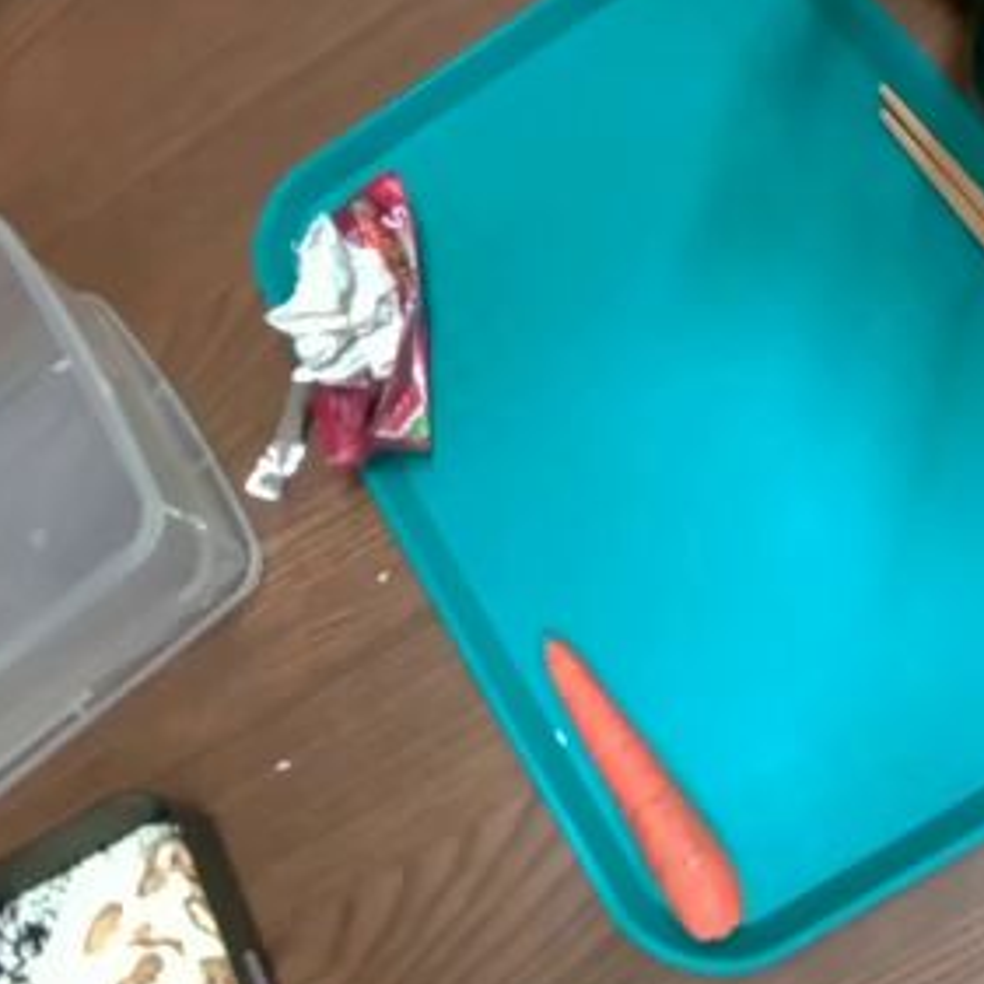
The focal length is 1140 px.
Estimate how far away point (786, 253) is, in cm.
49.6
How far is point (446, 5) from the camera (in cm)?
57.2
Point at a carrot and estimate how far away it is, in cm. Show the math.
Position in the image: (681, 852)
Opposite edges: (583, 664), (725, 933)
Span in the image = sqrt((725 - 583)**2 + (933 - 664)**2) = 304 px
Physical span ~ 11.5 cm
Depth = focal length * physical span / span in the image = 1140 * 11.5 / 304 = 43.1 cm
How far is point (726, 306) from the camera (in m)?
0.497
